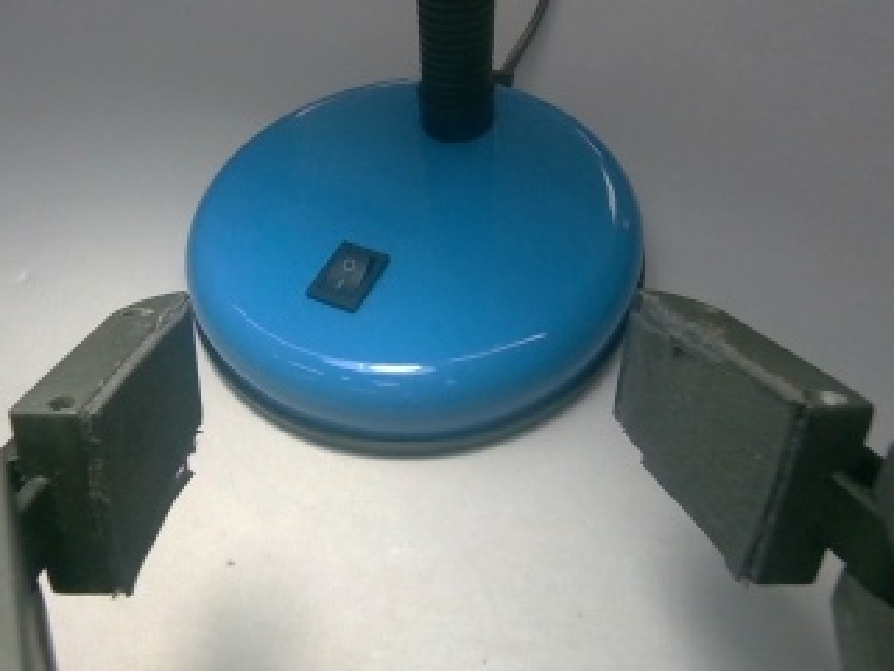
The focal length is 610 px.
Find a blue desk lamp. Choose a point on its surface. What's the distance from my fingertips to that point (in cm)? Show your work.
Where the fingertips would meet: pixel (412, 381), depth ≈ 11.2 cm
Blue desk lamp: pixel (417, 230), depth ≈ 17.3 cm
Ahead = object depth − fingertip depth = 17.3 − 11.2 = 6.1 cm
Right of the fingertips ≈ 0.6 cm
Down from the fingertips ≈ -3.9 cm
Total distance = √(ahead² + right² + down²) = √(6.1² + 0.6² + (-3.9)²) = 7.3 cm
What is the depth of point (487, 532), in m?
0.146
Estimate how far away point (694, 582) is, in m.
0.135
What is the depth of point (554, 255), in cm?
16.4
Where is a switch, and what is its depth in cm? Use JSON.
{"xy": [350, 272], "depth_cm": 16.5}
